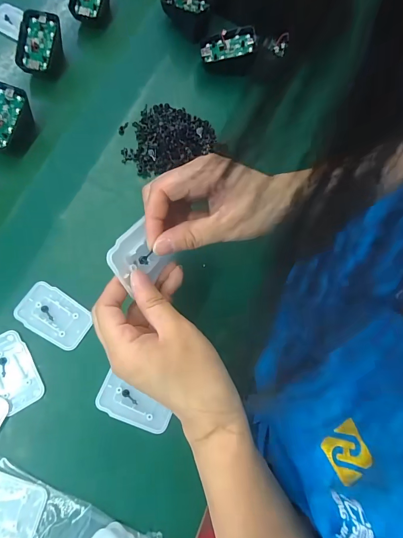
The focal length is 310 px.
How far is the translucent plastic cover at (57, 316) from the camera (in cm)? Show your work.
Endpoints: (24, 296), (83, 338)
Physical size ≈ 7.0 cm
Size in pixels = √((83 − 24)² + (338 − 296)²) = 72 px
Depth = focal length × physical size ÷ size in pixels = 310 × 7.0 ÷ 72 = 30.1 cm
